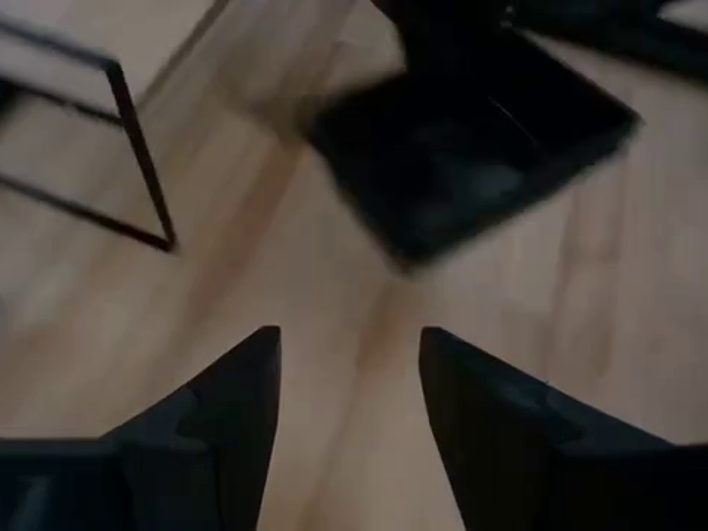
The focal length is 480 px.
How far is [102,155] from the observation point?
414 millimetres

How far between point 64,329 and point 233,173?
190 mm

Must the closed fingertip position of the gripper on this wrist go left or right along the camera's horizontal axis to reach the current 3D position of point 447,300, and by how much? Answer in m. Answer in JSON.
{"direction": "right", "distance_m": 0.075}

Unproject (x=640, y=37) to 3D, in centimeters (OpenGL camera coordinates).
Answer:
(32.6, 26.1, -57.3)

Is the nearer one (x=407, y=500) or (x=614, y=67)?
(x=407, y=500)

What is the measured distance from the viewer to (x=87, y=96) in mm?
252

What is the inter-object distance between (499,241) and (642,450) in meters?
0.387

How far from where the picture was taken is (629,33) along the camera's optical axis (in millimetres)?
573

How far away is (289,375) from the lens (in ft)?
1.144

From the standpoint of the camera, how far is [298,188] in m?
0.427

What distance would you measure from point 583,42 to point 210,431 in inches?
25.53

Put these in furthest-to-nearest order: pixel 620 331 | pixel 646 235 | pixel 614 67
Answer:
pixel 614 67 > pixel 646 235 > pixel 620 331

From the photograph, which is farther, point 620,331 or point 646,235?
point 646,235

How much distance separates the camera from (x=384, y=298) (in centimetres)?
38.9

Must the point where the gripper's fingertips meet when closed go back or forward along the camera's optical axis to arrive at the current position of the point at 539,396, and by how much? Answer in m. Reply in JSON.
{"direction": "back", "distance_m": 0.035}

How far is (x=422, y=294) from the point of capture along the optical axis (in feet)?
1.300

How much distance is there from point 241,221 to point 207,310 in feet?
0.276

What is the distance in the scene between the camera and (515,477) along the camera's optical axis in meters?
0.070

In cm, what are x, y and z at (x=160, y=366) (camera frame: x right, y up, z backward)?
(-14.2, -7.4, -33.6)

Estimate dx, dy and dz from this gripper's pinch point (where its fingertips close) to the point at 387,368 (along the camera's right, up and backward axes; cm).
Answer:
(2.3, -5.7, -25.3)

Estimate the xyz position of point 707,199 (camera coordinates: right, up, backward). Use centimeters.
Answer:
(34.2, 6.4, -49.1)

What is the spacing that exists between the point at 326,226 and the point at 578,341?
0.741 ft

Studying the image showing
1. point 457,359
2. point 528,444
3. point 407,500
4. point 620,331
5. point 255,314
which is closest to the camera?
point 528,444

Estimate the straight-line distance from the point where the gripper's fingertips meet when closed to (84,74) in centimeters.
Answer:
25.0

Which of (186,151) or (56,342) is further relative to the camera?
(186,151)

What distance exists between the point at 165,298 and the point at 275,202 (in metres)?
0.125

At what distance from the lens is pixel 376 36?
53.9cm
